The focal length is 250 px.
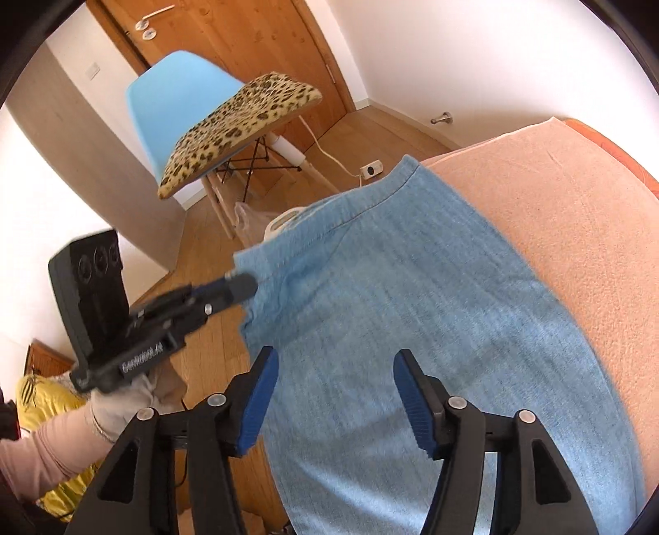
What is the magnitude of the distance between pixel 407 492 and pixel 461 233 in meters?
0.206

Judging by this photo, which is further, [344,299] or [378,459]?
[344,299]

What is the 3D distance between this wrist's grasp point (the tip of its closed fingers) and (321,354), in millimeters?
65

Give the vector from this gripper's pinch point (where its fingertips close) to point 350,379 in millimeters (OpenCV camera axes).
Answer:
(13, 31, 44)

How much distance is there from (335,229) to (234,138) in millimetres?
306

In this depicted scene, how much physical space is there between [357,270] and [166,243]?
1306mm

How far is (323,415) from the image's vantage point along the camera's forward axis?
16.6 cm

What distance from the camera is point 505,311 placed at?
15.0cm

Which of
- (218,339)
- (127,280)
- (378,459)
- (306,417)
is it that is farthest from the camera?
(127,280)

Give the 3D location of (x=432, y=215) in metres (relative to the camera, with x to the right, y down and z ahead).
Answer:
(0.095, -0.066, 0.218)

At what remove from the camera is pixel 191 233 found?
1225 millimetres

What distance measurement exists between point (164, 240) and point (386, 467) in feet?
4.613

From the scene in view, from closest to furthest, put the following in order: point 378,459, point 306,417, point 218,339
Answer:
point 378,459 → point 306,417 → point 218,339

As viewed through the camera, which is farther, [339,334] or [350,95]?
[350,95]

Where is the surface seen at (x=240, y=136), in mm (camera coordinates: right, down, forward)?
(-166, -274, 382)

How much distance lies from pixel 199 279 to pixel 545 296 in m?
1.130

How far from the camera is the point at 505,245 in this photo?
17.3cm

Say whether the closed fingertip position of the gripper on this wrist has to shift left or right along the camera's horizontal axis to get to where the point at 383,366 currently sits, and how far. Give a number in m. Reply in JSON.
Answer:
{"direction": "right", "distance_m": 0.036}

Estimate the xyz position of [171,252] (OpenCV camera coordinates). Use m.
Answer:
(-0.852, -0.180, 1.150)

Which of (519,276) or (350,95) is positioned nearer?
(519,276)

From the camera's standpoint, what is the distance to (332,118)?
124.7 centimetres

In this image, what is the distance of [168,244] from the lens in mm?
1147

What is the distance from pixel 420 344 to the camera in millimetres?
168

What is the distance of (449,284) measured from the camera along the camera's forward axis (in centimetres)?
18.0

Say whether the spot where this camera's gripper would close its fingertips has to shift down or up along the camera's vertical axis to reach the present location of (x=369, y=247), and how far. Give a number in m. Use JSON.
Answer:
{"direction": "up", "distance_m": 0.072}

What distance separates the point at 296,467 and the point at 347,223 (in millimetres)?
227

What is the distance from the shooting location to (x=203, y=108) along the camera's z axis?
23.18 inches
